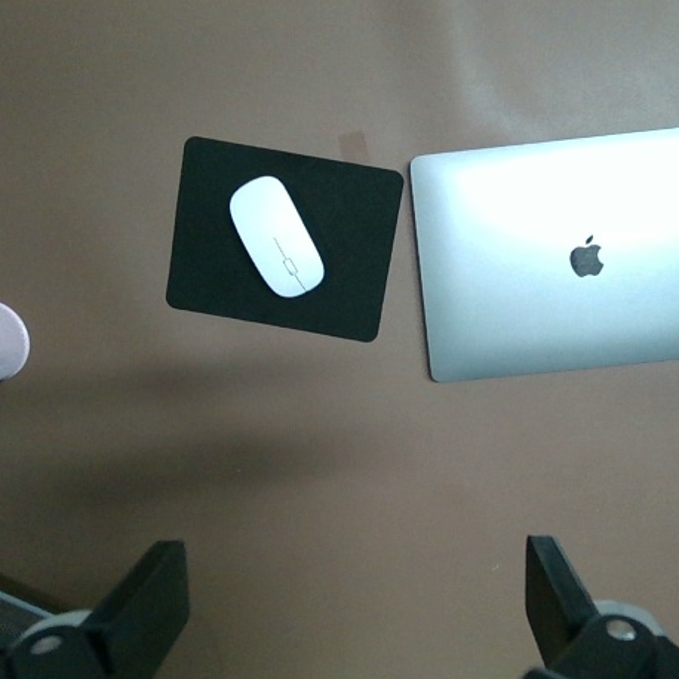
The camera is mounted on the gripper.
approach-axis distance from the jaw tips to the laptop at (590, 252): 15 inches
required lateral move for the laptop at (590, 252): right
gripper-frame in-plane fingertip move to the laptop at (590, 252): right by 7 inches, up by 4 inches
